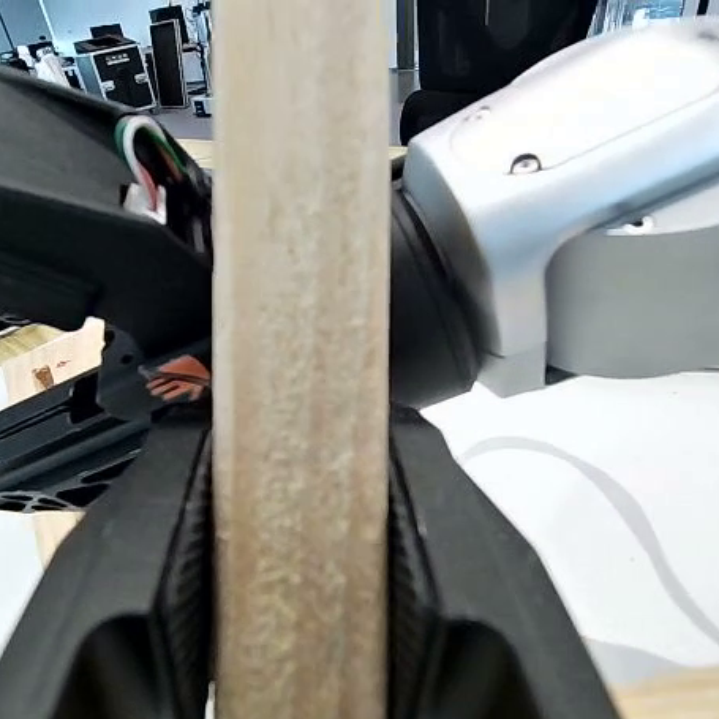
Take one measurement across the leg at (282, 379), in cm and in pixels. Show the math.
Actual size ≈ 2.4 cm
Edges: (214, 379), (387, 379)
Size in the image = 387 − 214 = 173 px
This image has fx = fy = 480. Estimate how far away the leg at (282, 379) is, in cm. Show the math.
Depth = focal length × actual size ÷ size in the image = 480 × 2.4 ÷ 173 = 6.7 cm
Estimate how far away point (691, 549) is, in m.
0.221
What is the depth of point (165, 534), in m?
0.059
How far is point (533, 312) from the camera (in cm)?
8.6
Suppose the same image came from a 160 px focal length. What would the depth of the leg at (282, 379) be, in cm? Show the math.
Depth = focal length × actual size ÷ size in the image = 160 × 2.4 ÷ 173 = 2.2 cm
